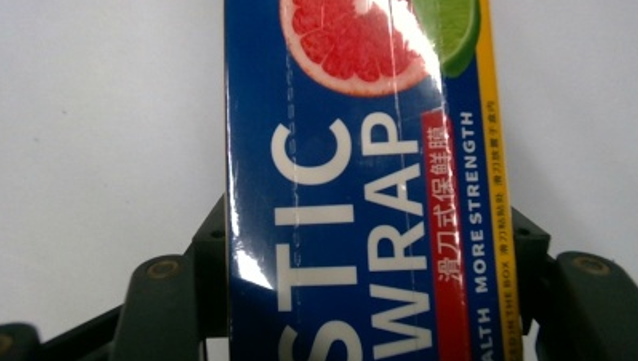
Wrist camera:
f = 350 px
**Question:** Give the depth of the surface at <199, 275> relative to the camera.
**Answer:** 76mm

**Question:** So how far away from us is the surface at <392, 155> in this picture?
**Answer:** 69mm

**Question:** How far away from the viewer does the surface at <280, 337> sit?
**Answer:** 67mm

